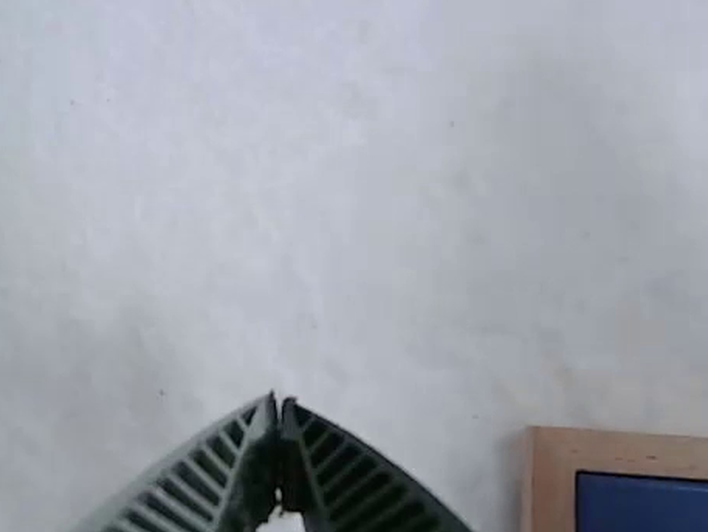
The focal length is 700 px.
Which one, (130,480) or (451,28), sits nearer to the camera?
(130,480)

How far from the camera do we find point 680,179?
0.177 m

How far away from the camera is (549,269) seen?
170 mm

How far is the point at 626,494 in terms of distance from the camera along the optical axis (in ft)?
0.516

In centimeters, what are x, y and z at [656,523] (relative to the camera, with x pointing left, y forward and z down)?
(-6.5, 15.6, 5.5)

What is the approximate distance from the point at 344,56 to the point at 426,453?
0.321 feet

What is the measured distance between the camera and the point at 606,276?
170 millimetres

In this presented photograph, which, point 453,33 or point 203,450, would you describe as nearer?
point 203,450

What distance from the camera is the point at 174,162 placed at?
0.553 feet

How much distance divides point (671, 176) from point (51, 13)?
6.19 inches

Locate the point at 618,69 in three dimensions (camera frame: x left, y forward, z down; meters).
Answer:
(-0.065, 0.182, -0.048)

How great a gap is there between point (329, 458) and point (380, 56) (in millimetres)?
107

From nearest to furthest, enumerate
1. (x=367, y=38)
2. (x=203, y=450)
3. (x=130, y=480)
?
(x=203, y=450), (x=130, y=480), (x=367, y=38)

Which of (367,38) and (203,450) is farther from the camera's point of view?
(367,38)

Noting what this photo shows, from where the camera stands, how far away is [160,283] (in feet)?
0.533

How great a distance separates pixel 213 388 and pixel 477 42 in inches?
4.20

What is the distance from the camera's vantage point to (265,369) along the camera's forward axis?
0.160m

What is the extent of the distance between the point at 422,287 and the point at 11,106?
0.357ft

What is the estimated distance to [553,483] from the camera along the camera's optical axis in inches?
6.20

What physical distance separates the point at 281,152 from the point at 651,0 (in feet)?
0.331

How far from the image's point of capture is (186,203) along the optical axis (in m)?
0.167

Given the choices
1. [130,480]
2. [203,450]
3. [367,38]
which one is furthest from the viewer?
[367,38]

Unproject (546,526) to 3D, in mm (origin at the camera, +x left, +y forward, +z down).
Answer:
(-41, 155, 56)
